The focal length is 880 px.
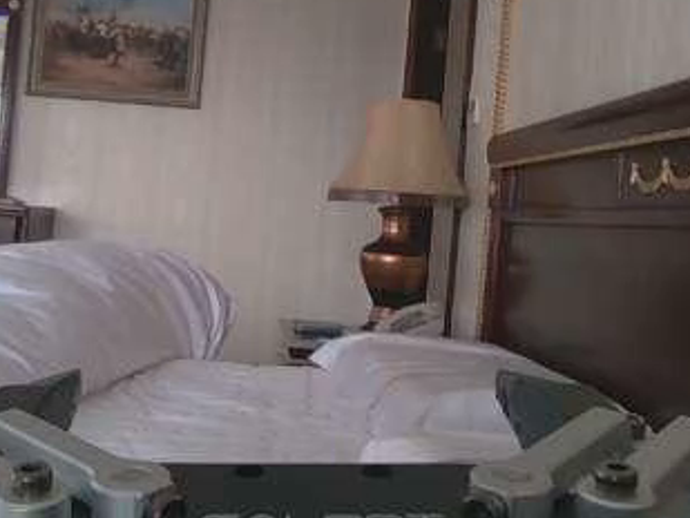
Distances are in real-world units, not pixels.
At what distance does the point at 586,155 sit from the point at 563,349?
0.394m

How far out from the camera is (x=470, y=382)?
1528 millimetres

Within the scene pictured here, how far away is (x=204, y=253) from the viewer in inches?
157.14

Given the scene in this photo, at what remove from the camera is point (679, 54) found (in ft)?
4.936

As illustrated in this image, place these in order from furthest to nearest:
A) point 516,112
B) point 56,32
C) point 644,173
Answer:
point 56,32 > point 516,112 > point 644,173

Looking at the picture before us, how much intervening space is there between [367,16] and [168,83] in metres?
0.974

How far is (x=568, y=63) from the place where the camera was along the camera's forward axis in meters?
2.011

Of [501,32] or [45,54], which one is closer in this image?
[501,32]

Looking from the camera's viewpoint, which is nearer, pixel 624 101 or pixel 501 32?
pixel 624 101

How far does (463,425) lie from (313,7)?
297.0cm

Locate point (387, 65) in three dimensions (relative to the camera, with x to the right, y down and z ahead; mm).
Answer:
(194, -902, 4051)

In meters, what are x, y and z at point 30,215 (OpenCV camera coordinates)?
(-1.292, -0.178, 3.477)

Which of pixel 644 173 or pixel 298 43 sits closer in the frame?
pixel 644 173

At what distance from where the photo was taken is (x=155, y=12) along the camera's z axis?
389.7 cm

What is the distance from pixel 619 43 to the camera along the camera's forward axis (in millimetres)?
1742

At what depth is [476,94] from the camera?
279.5cm

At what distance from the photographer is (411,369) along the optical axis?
1.652m

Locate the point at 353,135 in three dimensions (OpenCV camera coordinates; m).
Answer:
(0.037, -0.579, 4.047)

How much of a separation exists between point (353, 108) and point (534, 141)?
6.990 ft

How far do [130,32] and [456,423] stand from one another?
3025mm

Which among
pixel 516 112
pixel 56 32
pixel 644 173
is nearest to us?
pixel 644 173

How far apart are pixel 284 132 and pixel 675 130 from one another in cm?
276.9

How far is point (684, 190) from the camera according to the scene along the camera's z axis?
137.0 centimetres
